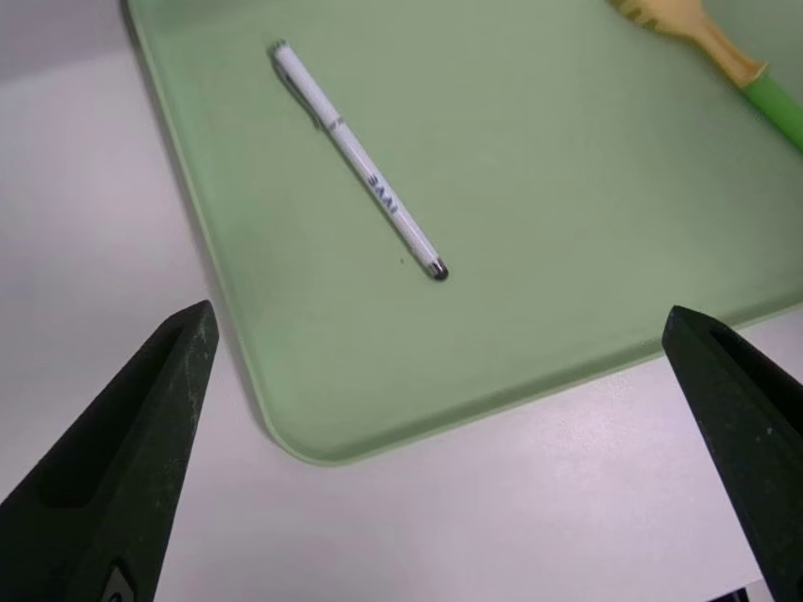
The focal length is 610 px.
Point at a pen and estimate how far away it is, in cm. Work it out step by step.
Position in the image: (357, 159)
Opposite edges: (273, 46), (444, 280)
Size in the image = sqrt((444 - 273)**2 + (280 - 46)**2) = 290 px
Real size ~ 14.0 cm
Distance = focal length * real size / size in the image = 610 * 14.0 / 290 = 29.4 cm
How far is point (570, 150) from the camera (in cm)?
31.6
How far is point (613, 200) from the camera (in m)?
0.320
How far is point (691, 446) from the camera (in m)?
0.328
